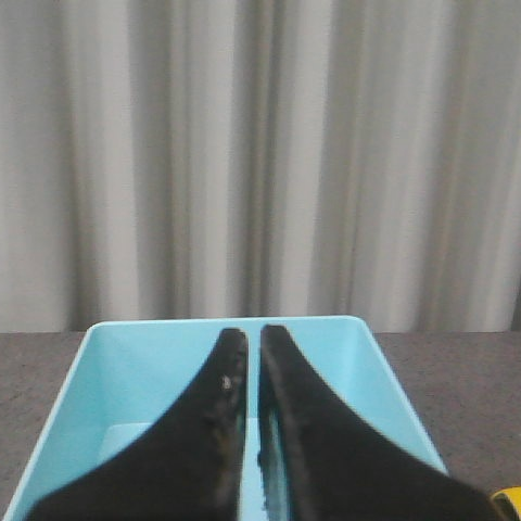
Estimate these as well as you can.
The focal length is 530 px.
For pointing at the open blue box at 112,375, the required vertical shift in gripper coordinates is down.
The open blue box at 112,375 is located 0.383 m from the end effector's fingertips.
